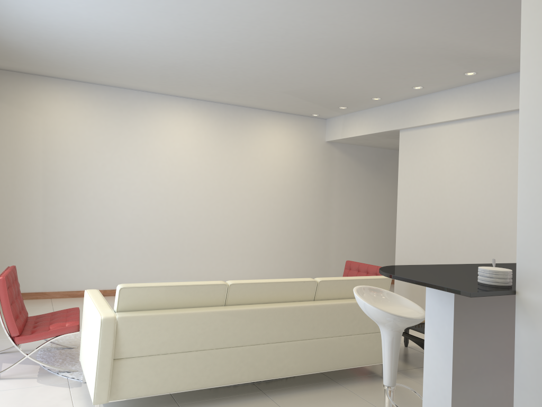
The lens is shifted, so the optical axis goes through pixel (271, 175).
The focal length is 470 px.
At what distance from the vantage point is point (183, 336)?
326 cm

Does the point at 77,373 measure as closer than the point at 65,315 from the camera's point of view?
Yes

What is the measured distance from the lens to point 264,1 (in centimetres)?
392

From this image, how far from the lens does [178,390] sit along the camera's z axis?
3.32 metres

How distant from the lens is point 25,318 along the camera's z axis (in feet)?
13.8

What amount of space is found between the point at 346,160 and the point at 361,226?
135 cm

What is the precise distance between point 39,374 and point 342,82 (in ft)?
15.6

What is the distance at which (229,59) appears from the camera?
5557mm

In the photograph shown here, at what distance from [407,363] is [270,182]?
172 inches

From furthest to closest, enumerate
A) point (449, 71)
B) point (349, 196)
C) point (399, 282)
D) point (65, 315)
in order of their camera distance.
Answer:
point (349, 196), point (399, 282), point (449, 71), point (65, 315)

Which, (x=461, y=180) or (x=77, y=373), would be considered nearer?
(x=77, y=373)

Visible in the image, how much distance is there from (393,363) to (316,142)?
6320 mm

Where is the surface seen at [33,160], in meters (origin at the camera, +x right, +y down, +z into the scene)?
(-3.39, -0.21, 6.67)

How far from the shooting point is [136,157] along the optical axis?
7344 millimetres

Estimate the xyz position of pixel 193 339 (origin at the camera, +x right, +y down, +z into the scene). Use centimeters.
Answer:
(-54, 115, 330)

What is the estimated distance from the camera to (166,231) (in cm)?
752

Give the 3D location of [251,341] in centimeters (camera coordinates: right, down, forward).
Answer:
(-15, 124, 352)

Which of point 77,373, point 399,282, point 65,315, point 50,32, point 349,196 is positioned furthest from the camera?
point 349,196

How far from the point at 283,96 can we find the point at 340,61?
6.44 feet

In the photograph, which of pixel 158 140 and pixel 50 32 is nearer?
pixel 50 32

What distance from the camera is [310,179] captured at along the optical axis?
8.80m

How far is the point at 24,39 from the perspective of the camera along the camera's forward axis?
521 centimetres

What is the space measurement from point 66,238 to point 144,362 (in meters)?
4.26
